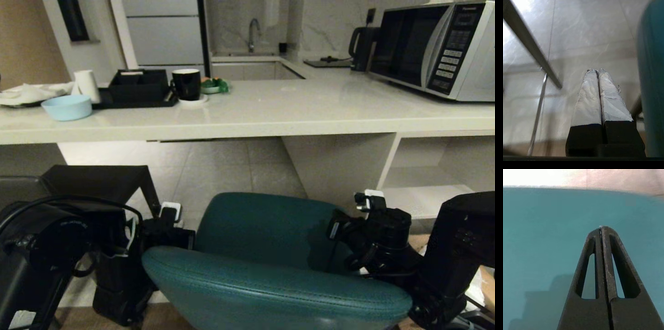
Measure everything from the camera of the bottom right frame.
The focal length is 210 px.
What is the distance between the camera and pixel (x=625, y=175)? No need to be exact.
119 centimeters
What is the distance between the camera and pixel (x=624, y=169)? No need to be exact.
122 centimeters
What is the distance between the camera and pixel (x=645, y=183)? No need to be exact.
112 centimeters
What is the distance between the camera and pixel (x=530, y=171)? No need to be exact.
140 centimeters
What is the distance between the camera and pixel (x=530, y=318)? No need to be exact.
17 centimeters
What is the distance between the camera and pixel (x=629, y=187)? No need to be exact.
112 centimeters
